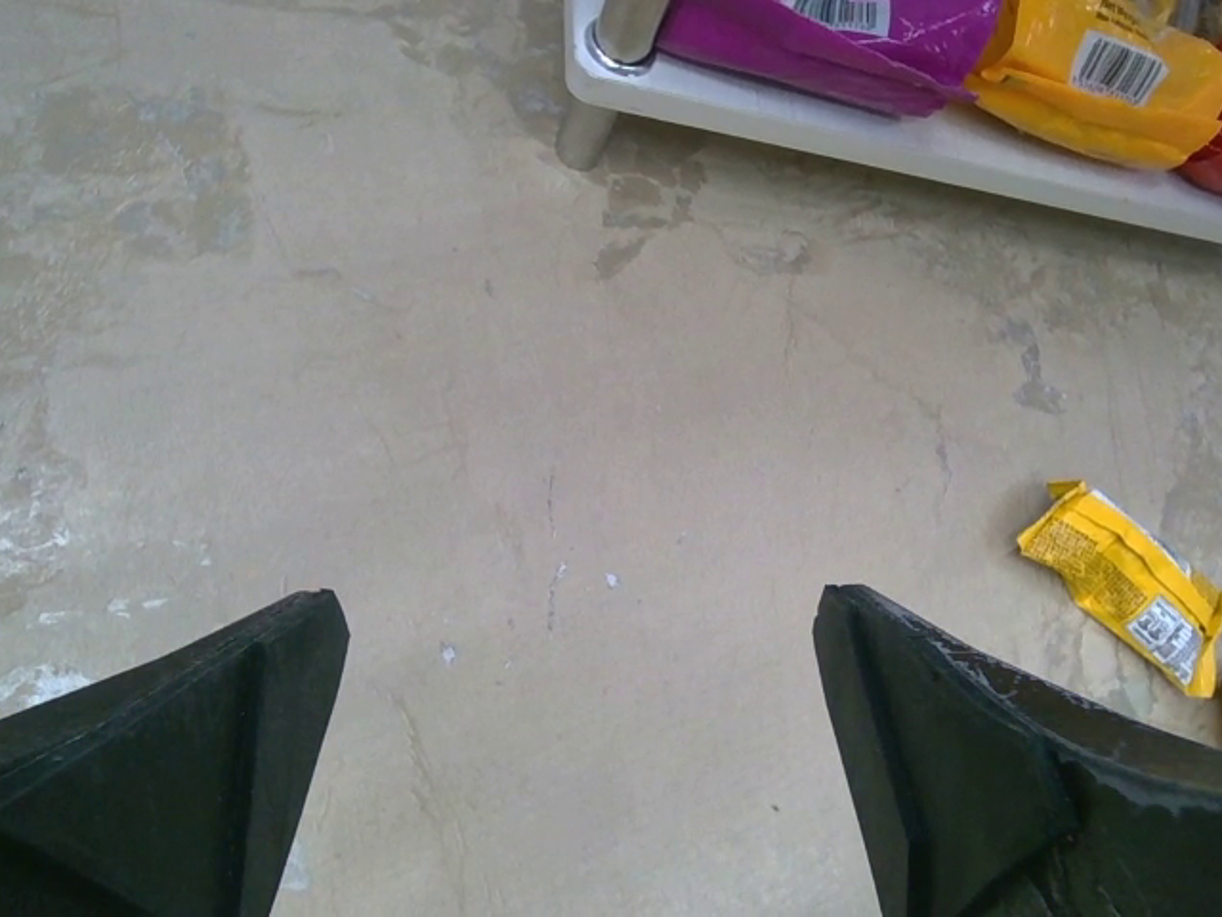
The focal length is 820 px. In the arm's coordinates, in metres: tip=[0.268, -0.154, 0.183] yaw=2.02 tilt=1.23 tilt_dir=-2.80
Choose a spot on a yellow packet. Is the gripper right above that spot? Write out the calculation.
Yellow packet: pixel (1138, 591)
Spot straight below the gripper: (457, 702)
Gap right in the image ~ 0.319 m
Gap up in the image ~ 0.061 m
Image right, in the arm's axes = (cos(yaw), sin(yaw)) = (cos(2.02), sin(2.02)) = (-0.434, 0.901)
Image up, in the arm's axes = (-sin(yaw), cos(yaw)) = (-0.901, -0.434)
Move = gap right * image right + gap up * image up = 0.319 * (-0.434, 0.901) + 0.061 * (-0.901, -0.434) = (-0.193, 0.261) m
Goal = tip + move = (0.268, -0.154) + (-0.193, 0.261) = (0.075, 0.107) m
Distance to move = sqrt((-0.193)**2 + 0.261**2) = 0.325 m
Lined up (within 0.02 m)? 0.325 >= 0.02, so no
